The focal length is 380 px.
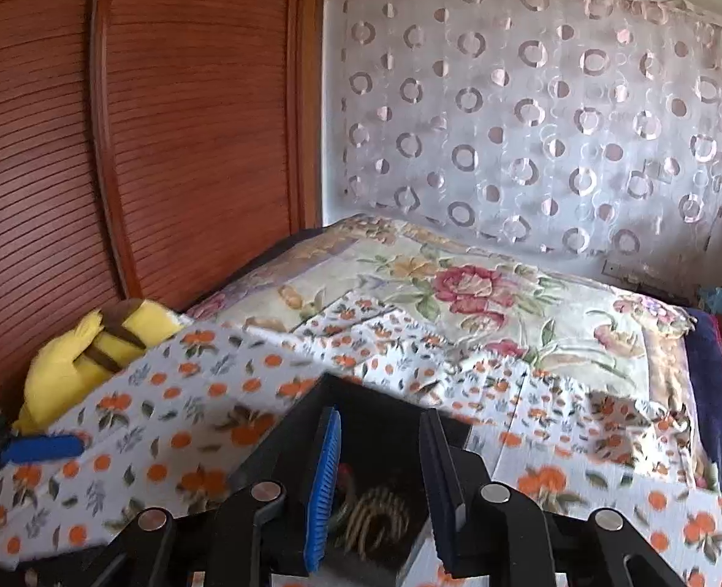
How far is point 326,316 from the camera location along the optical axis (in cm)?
94.8

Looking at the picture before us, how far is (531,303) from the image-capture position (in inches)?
40.30

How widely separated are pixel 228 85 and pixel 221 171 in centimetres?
26.2

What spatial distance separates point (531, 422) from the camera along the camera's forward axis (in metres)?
0.63

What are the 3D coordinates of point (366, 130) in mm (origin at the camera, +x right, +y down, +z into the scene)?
(22, -965, 2089)

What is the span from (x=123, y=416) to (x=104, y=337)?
29.8cm

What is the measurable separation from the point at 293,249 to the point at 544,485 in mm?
1074

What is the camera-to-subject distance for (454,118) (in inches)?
71.81

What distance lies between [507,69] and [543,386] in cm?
161.9

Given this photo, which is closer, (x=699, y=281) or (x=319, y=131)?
(x=699, y=281)

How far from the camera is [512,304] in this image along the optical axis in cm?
101.9

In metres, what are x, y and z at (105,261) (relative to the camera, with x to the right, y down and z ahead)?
(-0.633, -0.093, 0.781)

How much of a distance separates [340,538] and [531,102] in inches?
77.81

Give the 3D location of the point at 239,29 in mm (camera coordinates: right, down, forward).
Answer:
(-366, -790, 877)

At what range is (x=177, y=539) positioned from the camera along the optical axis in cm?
5.9

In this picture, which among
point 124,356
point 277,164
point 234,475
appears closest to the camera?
point 234,475

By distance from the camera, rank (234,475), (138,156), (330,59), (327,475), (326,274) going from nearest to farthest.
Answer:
(327,475), (234,475), (138,156), (326,274), (330,59)

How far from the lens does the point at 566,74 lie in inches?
56.23

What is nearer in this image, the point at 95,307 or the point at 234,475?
the point at 234,475

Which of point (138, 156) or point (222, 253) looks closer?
point (138, 156)

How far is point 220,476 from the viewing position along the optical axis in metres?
0.27

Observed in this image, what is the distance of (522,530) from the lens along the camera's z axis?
0.06 m

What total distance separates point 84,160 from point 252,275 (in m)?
0.57
